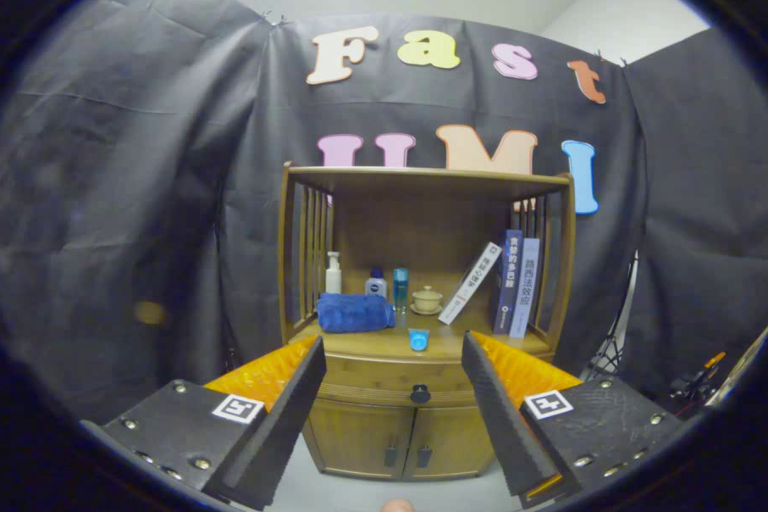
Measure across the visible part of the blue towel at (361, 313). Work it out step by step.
Real span ≈ 16.5 cm
Edges: (317, 313), (393, 313)
Span in the image = 393 - 317 = 76 px
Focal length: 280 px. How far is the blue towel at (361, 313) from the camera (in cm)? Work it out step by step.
Depth = focal length · real span / span in the image = 280 · 16.5 / 76 = 60.8 cm
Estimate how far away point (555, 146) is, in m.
0.782
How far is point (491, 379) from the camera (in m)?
0.098
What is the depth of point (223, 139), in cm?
72.5
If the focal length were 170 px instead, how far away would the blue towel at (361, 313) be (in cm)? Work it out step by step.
Depth = focal length · real span / span in the image = 170 · 16.5 / 76 = 36.9 cm
